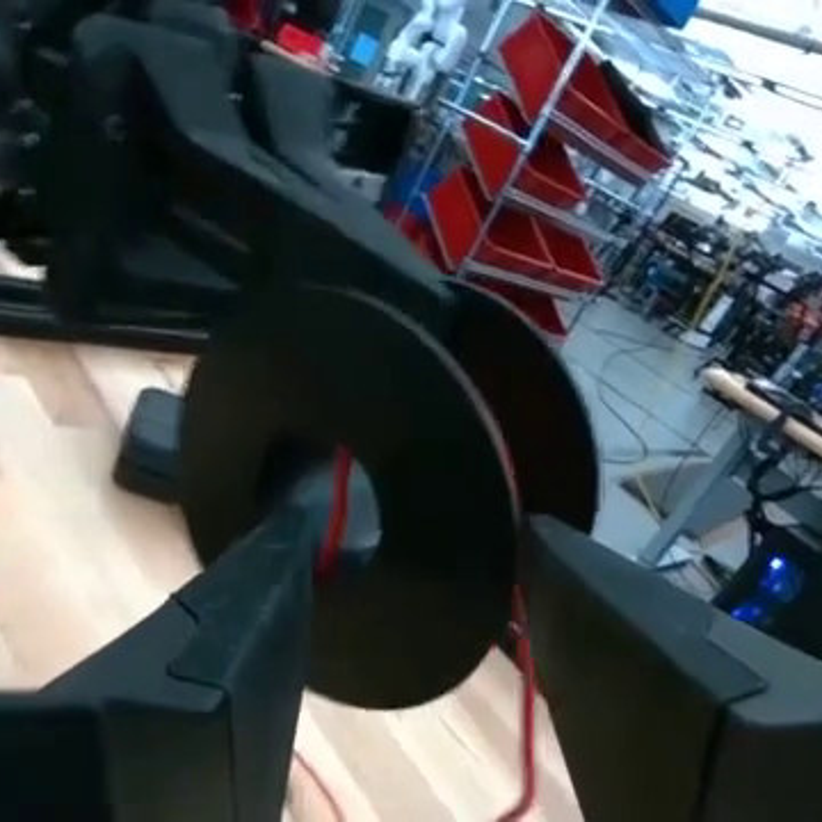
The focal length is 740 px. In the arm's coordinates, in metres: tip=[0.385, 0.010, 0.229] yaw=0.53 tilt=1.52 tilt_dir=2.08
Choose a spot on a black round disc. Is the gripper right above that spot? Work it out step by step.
Black round disc: at (382, 494)
Spot straight below the gripper: (422, 539)
Gap right in the image ≈ -0.008 m
Gap up in the image ≈ 0.000 m
Image right, in the arm's axes = (cos(yaw), sin(yaw)) = (cos(0.53), sin(0.53)) = (0.863, 0.506)
Image up, in the arm's axes = (-sin(yaw), cos(yaw)) = (-0.506, 0.863)
Move = gap right × image right + gap up × image up = -0.008 × (0.863, 0.506) + 0.000 × (-0.506, 0.863) = (-0.007, -0.004) m
Target = tip + move = (0.385, 0.010) + (-0.007, -0.004) = (0.378, 0.006) m
Length of the move = √((-0.007)² + (-0.004)²) = 0.008 m
Lined up (within 0.02 m)? 0.008 < 0.02, so yes
